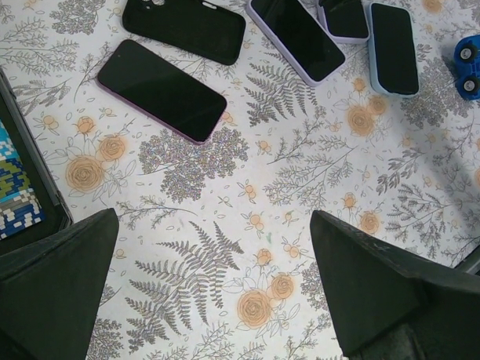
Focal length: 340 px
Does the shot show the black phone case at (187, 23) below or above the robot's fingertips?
above

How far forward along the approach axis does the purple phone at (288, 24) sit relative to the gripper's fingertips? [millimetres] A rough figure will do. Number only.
373

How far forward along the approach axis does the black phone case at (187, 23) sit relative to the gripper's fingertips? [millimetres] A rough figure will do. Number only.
344

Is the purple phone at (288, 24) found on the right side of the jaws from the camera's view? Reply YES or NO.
YES

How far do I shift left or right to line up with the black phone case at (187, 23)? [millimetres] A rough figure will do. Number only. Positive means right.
-34

